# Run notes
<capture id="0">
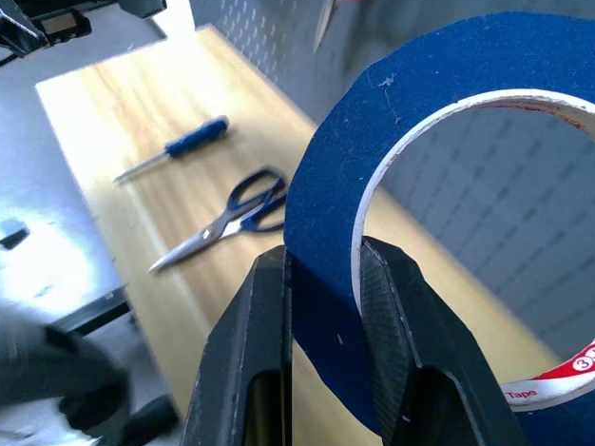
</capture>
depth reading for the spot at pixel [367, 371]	90 millimetres.
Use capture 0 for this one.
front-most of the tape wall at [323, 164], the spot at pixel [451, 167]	The tape wall at [323, 164].
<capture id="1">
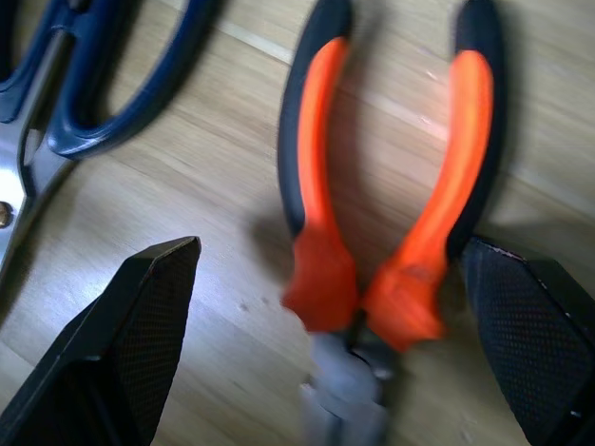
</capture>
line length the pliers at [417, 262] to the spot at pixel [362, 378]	35 millimetres.
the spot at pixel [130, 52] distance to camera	123 millimetres.
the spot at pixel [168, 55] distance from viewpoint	114 millimetres.
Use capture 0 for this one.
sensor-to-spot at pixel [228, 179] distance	442 millimetres.
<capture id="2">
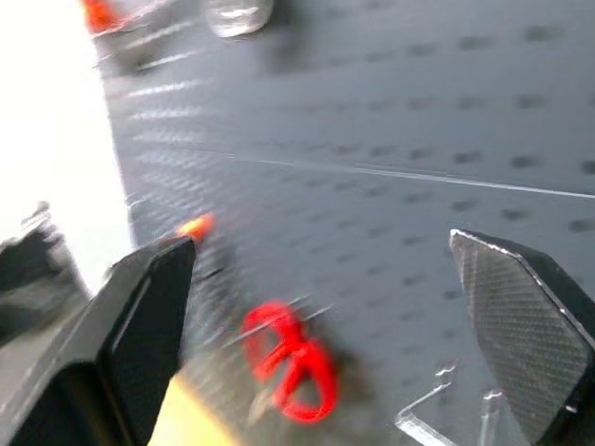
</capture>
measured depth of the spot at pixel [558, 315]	65 millimetres.
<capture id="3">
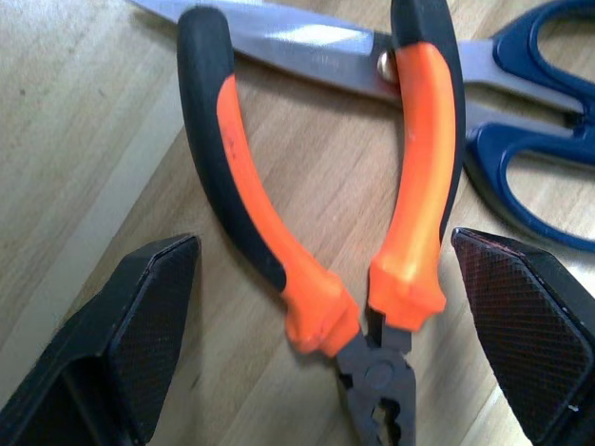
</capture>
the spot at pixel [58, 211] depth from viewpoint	96 millimetres.
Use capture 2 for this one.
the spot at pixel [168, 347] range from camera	77 millimetres.
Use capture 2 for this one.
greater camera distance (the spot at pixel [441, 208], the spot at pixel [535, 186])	The spot at pixel [441, 208].
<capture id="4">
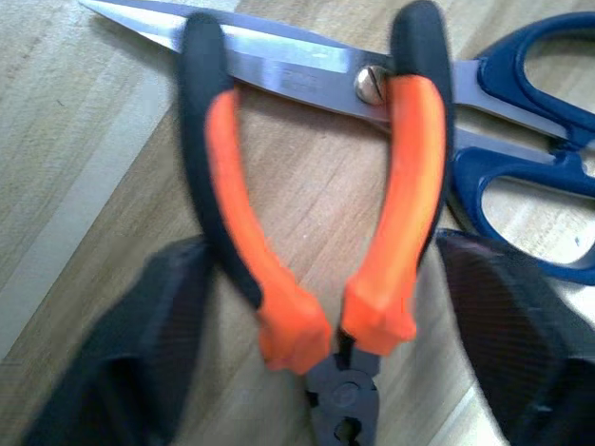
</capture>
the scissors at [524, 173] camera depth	115 millimetres.
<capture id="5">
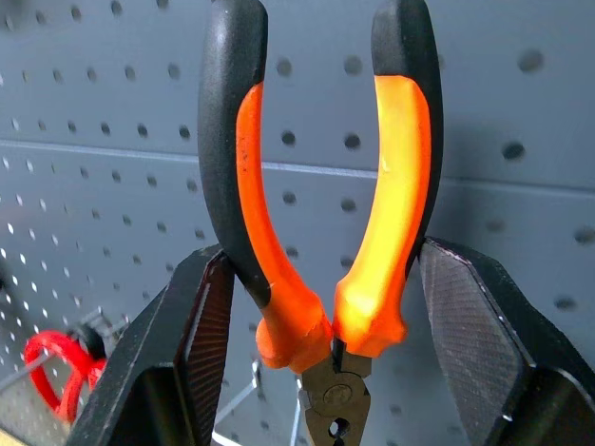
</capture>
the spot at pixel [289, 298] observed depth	85 millimetres.
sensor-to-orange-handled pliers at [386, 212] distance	84 millimetres.
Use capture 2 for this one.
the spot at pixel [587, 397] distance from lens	60 millimetres.
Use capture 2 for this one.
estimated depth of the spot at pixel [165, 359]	76 millimetres.
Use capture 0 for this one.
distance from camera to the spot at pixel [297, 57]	466 millimetres.
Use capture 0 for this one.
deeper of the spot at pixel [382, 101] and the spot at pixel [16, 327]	The spot at pixel [16, 327].
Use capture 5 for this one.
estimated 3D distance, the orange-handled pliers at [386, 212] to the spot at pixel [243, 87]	40 millimetres.
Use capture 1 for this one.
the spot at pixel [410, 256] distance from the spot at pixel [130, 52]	110 millimetres.
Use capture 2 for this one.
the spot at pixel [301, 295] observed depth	290 millimetres.
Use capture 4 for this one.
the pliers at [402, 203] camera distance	101 millimetres.
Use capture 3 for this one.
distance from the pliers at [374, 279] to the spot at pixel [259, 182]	43 millimetres.
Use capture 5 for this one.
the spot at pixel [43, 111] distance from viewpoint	188 millimetres.
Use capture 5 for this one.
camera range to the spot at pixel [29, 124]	196 millimetres.
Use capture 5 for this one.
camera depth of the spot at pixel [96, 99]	170 millimetres.
